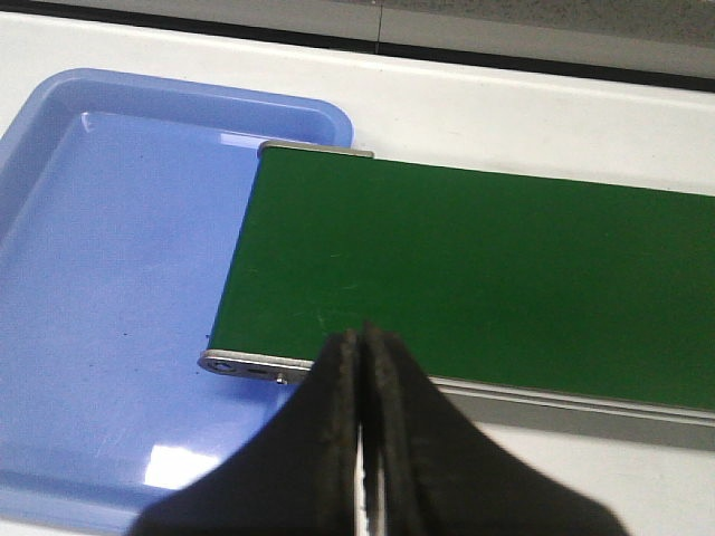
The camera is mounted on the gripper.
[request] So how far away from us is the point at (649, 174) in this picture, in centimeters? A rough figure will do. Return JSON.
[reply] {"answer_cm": 47}
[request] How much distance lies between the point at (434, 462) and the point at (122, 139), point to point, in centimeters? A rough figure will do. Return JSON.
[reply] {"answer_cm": 45}
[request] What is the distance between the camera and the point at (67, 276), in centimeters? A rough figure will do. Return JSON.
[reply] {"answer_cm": 39}
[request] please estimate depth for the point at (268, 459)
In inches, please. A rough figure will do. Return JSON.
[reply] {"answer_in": 3}
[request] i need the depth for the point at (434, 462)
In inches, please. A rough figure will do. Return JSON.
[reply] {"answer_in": 3}
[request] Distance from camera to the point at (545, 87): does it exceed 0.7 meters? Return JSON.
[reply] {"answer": false}
